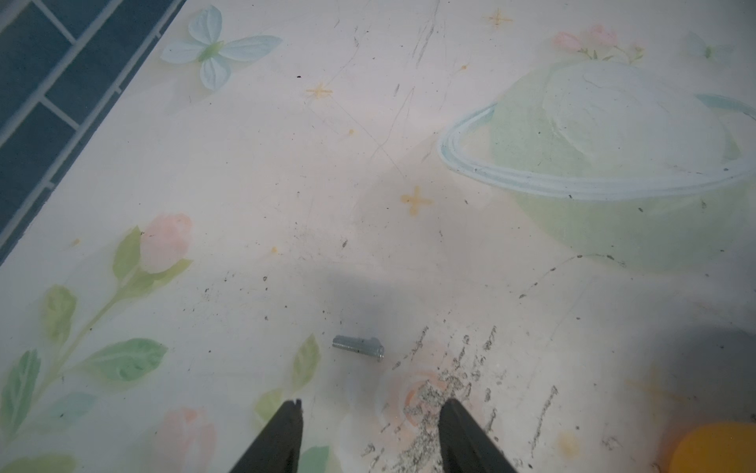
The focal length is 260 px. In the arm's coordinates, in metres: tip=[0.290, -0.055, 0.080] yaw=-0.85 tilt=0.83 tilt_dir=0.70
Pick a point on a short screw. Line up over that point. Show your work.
Short screw: at (358, 347)
Spot straight below the gripper: (368, 385)
Offset right in the image: about -0.006 m
Offset up in the image: about 0.020 m
Image right, in the arm's axes = (cos(yaw), sin(yaw)) = (cos(-0.85), sin(-0.85)) = (0.660, -0.751)
Image up, in the arm's axes = (-sin(yaw), cos(yaw)) = (0.751, 0.660)
Move = offset right * image right + offset up * image up = -0.006 * (0.660, -0.751) + 0.020 * (0.751, 0.660) = (0.011, 0.018) m
Goal = tip + move = (0.290, -0.055) + (0.011, 0.018) = (0.301, -0.037) m
Distance to move = sqrt(0.011^2 + 0.018^2) = 0.021 m
Lined up already (within 0.02 m)? 0.021 >= 0.02, so no
